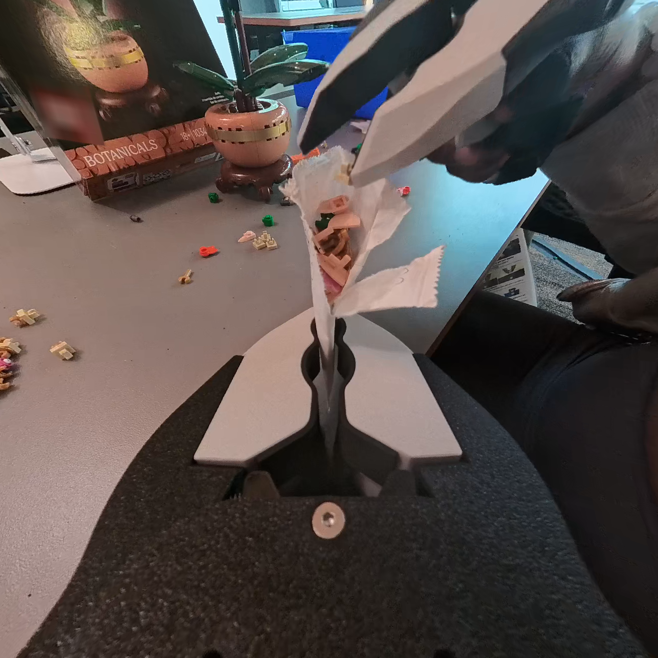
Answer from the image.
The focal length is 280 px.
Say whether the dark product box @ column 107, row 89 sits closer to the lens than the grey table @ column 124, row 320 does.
no

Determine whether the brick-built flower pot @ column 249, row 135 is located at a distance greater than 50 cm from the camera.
no

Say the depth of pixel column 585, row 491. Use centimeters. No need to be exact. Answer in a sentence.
I'd estimate 18 cm.

